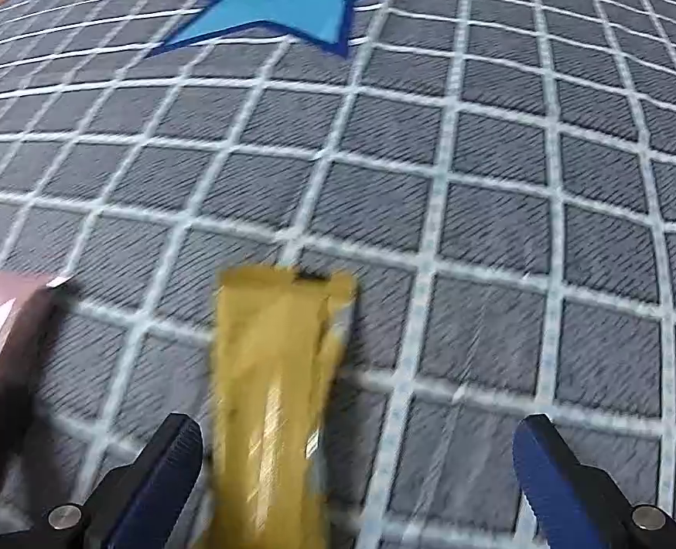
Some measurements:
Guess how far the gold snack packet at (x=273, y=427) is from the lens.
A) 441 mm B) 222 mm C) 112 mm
C)
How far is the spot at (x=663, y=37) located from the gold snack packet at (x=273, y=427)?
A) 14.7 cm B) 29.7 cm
B)
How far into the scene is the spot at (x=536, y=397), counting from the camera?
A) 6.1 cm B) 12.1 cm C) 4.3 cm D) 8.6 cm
B)
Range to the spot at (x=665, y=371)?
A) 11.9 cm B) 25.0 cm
A)
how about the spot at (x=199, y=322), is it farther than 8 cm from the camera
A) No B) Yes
B)
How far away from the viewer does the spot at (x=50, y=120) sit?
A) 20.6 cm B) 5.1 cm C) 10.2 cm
A)
